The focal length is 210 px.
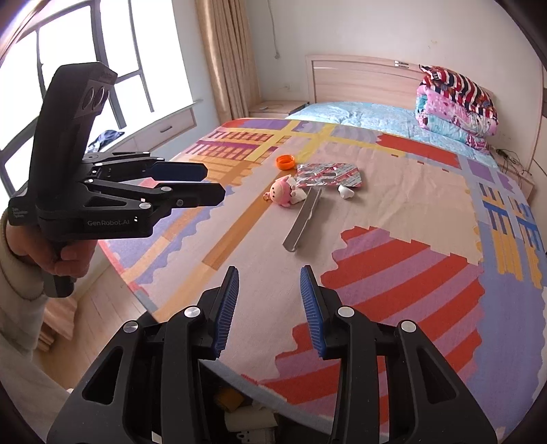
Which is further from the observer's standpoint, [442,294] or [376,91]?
[376,91]

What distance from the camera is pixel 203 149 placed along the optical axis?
0.440 meters

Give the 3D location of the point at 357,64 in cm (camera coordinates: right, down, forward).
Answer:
(73.4, -138.0, 133.4)

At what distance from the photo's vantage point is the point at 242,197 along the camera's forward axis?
0.947 feet

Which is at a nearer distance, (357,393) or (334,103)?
(357,393)

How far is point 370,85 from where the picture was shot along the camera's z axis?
55.55 inches

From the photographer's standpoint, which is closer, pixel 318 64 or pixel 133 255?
pixel 133 255

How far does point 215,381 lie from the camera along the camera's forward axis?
0.882 ft

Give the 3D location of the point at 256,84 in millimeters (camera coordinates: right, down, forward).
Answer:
(-172, -1475, 1884)

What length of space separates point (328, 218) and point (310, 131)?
10.41 inches

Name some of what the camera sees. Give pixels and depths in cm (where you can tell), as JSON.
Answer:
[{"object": "small white cap", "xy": [345, 193], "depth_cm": 24.7}, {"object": "silver-red blister pack", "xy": [328, 175], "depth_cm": 28.4}, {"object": "orange bottle cap", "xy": [285, 161], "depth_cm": 32.9}, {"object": "long grey strip", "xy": [304, 219], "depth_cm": 23.2}, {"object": "pink doll keychain", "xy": [282, 191], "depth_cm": 25.0}, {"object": "window", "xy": [67, 42]}]

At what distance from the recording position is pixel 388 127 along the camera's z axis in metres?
1.082

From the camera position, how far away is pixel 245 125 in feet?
1.665

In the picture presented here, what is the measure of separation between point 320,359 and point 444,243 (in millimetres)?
185

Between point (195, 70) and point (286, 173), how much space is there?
168.0cm

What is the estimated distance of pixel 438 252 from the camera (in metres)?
0.175

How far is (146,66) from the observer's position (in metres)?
1.401

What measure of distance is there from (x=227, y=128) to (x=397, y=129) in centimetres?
108.2
